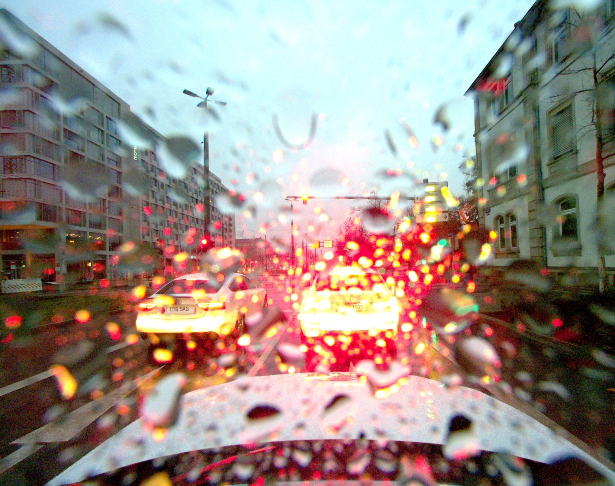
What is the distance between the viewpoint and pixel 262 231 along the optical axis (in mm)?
49281

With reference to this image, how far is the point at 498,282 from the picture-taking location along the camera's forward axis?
51.6ft

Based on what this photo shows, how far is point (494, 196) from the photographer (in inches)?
643

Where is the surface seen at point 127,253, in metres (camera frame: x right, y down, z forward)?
(-35.56, 2.20, 60.95)

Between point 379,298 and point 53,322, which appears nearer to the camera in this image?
point 379,298

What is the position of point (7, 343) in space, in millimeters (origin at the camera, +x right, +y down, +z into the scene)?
(-6242, 2106, 6437)

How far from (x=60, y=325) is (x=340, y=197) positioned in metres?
8.12

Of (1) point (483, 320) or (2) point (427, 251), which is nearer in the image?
(1) point (483, 320)

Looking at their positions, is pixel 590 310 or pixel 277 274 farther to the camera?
pixel 277 274

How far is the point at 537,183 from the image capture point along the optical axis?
1273cm

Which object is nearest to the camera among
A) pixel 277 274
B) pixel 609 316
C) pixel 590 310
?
pixel 609 316

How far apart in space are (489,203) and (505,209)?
1.62 metres

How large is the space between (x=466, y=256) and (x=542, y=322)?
1012 cm

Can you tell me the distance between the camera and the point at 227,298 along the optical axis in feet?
18.5

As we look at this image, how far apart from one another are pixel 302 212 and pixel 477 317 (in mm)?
62725

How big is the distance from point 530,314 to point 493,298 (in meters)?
4.50

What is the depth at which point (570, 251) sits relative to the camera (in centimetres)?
1118

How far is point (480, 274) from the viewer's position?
48.8ft

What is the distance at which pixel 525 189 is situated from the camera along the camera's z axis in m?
13.6

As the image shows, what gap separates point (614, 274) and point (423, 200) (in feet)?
28.0

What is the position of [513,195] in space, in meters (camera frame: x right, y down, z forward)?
(10.55, -2.39, 14.46)

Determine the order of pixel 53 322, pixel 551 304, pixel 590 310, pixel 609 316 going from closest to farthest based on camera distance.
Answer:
pixel 609 316, pixel 590 310, pixel 551 304, pixel 53 322

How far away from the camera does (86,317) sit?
883cm
